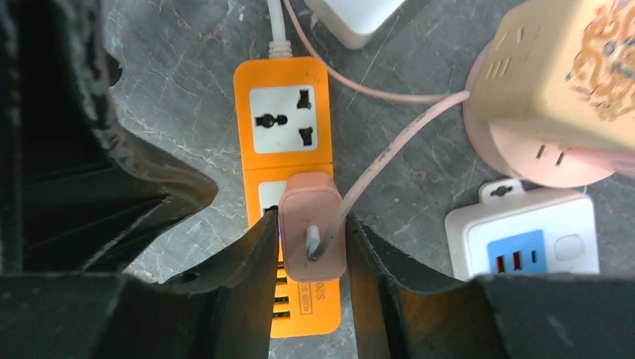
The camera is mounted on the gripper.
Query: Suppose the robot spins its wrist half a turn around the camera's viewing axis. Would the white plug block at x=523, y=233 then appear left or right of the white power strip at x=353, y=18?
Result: Left
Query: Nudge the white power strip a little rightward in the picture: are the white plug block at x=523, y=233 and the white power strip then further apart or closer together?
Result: Closer together
